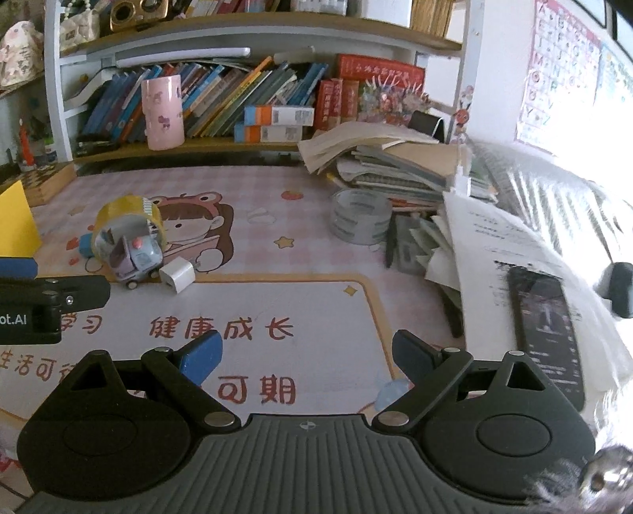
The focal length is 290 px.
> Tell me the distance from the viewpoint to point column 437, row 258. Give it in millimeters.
around 307 millimeters
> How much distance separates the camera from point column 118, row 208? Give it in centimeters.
around 27.2 centimeters
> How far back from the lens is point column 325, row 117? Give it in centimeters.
around 61.1 centimeters
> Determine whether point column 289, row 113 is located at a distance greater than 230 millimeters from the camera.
yep
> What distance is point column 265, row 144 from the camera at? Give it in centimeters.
around 59.1 centimeters
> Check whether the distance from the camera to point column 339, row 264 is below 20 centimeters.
nope
